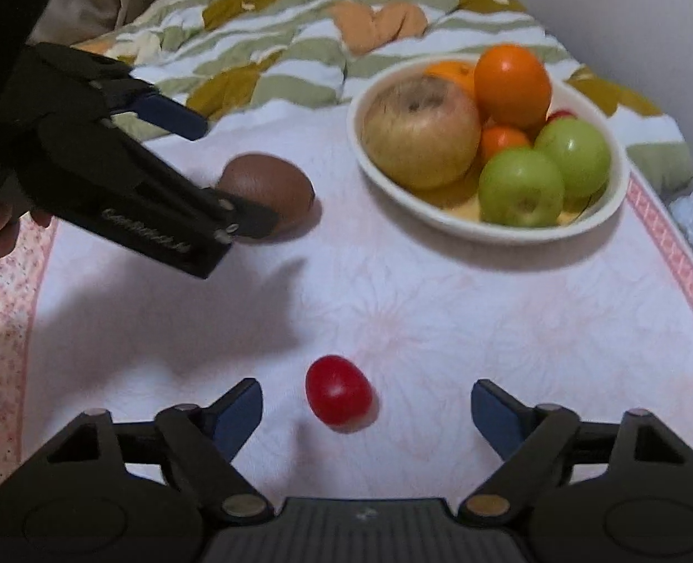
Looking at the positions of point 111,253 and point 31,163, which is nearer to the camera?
point 31,163

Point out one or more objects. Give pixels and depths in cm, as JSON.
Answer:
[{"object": "flowery cloth", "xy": [443, 324], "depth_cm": 22.2}, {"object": "tomato", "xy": [338, 390], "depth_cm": 18.4}]

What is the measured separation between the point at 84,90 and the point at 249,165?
0.115 m

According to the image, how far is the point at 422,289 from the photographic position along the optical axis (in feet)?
0.768

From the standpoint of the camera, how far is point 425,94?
0.724 feet

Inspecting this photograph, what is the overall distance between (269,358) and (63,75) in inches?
7.18

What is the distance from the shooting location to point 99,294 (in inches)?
9.89

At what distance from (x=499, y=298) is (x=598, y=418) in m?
0.090

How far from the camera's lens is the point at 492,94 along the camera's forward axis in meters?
0.231

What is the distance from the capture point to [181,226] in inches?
5.45

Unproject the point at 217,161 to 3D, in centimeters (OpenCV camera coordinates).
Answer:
(-10.3, -9.5, 30.7)

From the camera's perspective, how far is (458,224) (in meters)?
0.213

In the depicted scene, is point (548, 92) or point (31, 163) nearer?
point (31, 163)

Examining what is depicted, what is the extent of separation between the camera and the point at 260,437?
0.645 ft

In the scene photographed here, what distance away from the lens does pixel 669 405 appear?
0.178 metres

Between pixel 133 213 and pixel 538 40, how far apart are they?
34.76 inches

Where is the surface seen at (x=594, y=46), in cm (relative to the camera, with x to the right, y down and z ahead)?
(61.0, -59.0, 77.2)

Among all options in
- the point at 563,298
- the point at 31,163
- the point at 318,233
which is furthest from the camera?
the point at 318,233
